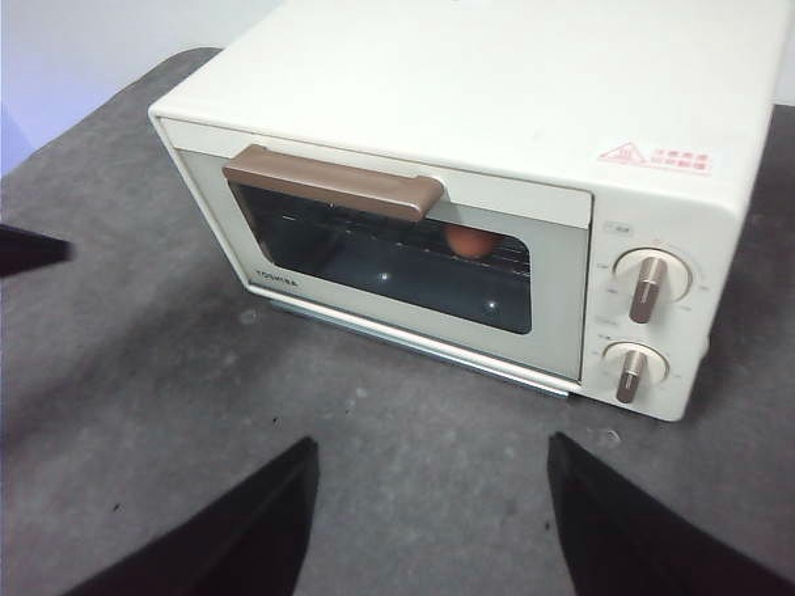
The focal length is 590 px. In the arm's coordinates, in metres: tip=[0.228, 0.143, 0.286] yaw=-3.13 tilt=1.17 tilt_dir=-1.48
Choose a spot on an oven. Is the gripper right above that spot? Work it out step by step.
Oven: at (498, 92)
Spot straight below the gripper: below the picture
Gap right in the picture ≈ 0.029 m
Gap up in the picture ≈ 0.260 m
Picture right, in the arm's axes = (cos(yaw), sin(yaw)) = (cos(-3.13), sin(-3.13)) = (-1.000, -0.012)
Picture up, in the arm's axes = (-sin(yaw), cos(yaw)) = (0.012, -1.000)
Move = gap right · picture right + gap up · picture up = 0.029 · (-1.000, -0.012) + 0.260 · (0.012, -1.000) = (-0.026, -0.260) m
New position = tip + move = (0.228, 0.143) + (-0.026, -0.260) = (0.202, -0.117) m
Distance to move = √((-0.026)² + (-0.260)²) = 0.261 m
Lined up (within 0.02 m)? 0.261 ≥ 0.02, so no
